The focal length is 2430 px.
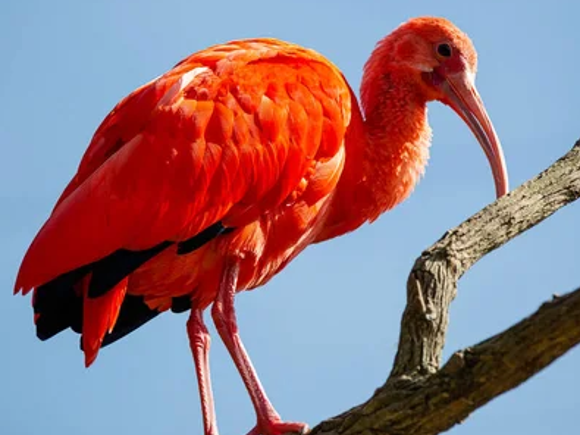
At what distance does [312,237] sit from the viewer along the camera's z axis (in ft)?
45.3

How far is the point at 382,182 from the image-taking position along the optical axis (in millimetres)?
13789

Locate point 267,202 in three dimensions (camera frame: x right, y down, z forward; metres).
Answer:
(-0.11, -0.08, 12.39)

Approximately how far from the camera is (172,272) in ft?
41.4

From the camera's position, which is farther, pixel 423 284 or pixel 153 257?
pixel 153 257

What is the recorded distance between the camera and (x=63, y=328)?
492 inches

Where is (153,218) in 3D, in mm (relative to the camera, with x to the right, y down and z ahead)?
(-648, 3, 11553)

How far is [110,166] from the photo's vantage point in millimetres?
11641

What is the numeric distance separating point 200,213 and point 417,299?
2384 mm

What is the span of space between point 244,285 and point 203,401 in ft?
2.53

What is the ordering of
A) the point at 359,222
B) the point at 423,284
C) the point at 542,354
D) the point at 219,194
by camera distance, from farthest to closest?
the point at 359,222 → the point at 219,194 → the point at 423,284 → the point at 542,354

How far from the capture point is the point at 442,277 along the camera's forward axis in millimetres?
9945

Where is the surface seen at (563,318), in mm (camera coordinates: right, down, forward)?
(873, 322, 7757)

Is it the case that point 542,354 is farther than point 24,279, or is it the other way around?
point 24,279

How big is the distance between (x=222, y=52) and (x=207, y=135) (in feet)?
3.79

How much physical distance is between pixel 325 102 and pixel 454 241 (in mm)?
2478

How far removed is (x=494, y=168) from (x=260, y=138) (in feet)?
8.55

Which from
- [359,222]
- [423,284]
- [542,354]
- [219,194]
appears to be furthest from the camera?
[359,222]

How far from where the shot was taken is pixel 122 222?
37.4 feet

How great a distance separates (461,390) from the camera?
27.7ft

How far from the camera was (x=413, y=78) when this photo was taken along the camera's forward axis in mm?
14141

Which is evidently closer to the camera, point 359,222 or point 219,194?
point 219,194

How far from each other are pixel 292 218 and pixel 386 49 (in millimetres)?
1987
